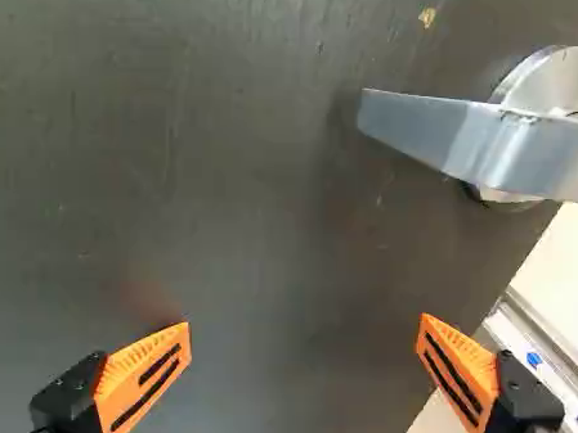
(1) closest to cam between pixel [453, 343] and pixel [543, 418]?
Solution: The closer one is pixel [543, 418].
(2) pixel [158, 348] or pixel [94, 418] nearer to camera
Solution: Pixel [94, 418] is nearer the lens.
(3) At what distance from the camera does pixel [76, 395] appear in millimeters?
Solution: Its depth is about 104 mm.
(4) Measure pixel [455, 429] to pixel [90, 429], straight line. Measure in millimeters.
Solution: Looks like 926 mm.
(5) closest to cam between pixel [90, 429] and pixel [455, 429]?
Solution: Pixel [90, 429] is closest.
